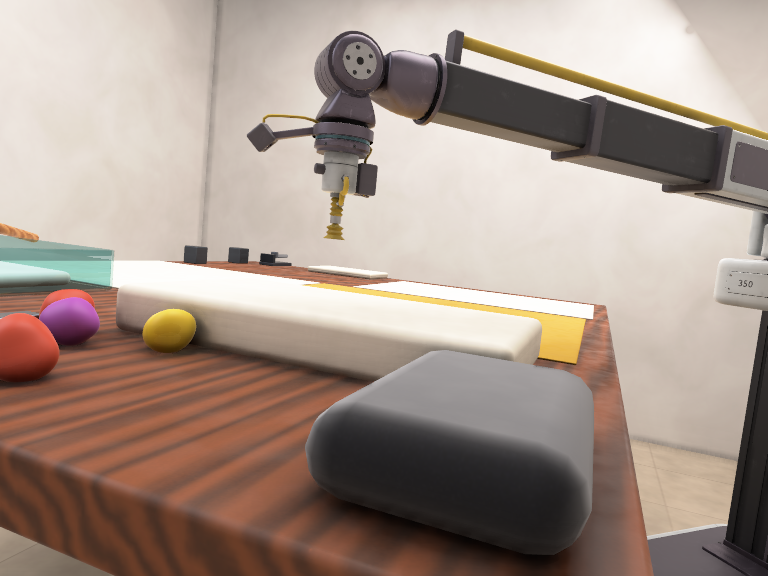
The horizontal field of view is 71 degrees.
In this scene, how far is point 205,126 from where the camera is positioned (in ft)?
11.646

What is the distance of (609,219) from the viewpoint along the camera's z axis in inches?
106.35

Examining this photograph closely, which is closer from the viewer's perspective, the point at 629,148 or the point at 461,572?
the point at 461,572

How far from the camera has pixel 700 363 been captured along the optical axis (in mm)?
2582

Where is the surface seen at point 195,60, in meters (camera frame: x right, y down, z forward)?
(-1.192, -1.438, 3.394)

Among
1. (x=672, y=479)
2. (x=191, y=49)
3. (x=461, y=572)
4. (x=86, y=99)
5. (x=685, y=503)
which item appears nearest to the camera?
(x=461, y=572)

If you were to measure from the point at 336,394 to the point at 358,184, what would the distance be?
266 millimetres

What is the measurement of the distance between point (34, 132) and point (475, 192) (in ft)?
7.182

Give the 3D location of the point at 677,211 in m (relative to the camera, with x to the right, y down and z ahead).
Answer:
(1.415, -0.369, 2.588)

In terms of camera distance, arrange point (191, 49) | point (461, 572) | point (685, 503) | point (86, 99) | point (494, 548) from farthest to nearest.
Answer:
point (191, 49), point (86, 99), point (685, 503), point (494, 548), point (461, 572)

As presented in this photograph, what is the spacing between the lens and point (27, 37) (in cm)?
242.8

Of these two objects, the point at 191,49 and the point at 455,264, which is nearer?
the point at 455,264

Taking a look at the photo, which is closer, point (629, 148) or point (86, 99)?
point (629, 148)

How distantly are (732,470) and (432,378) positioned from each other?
2.696 metres

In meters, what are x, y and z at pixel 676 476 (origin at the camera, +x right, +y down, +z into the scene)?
(1.242, 0.801, 2.281)

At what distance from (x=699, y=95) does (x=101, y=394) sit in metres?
2.901

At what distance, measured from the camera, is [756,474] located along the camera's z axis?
117.6cm

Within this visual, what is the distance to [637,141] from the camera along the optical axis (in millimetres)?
741

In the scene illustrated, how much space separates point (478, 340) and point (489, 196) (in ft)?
8.399

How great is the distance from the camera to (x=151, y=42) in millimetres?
3063

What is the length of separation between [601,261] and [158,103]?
8.692 feet

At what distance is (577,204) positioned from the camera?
2754mm

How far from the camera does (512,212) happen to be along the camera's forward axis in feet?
9.437
